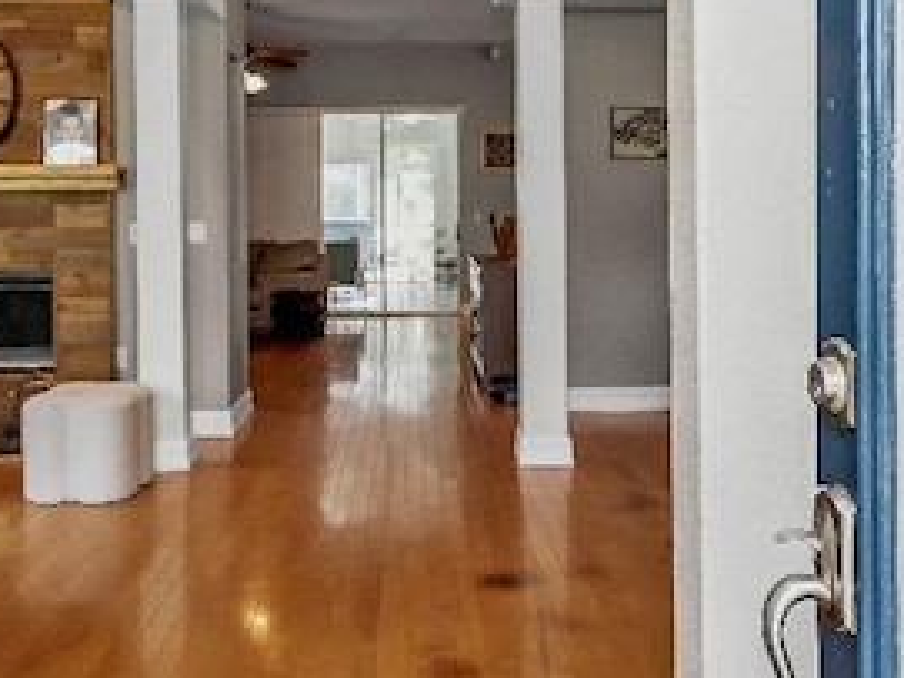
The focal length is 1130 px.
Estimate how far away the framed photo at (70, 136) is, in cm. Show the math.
Endpoints: (70, 98), (70, 166)
Real size ≈ 34.9 cm
Apparent size = 166 - 98 = 68 px
Distance from the camera = focal length × real size / apparent size = 1130 × 34.9 / 68 = 580.0 cm
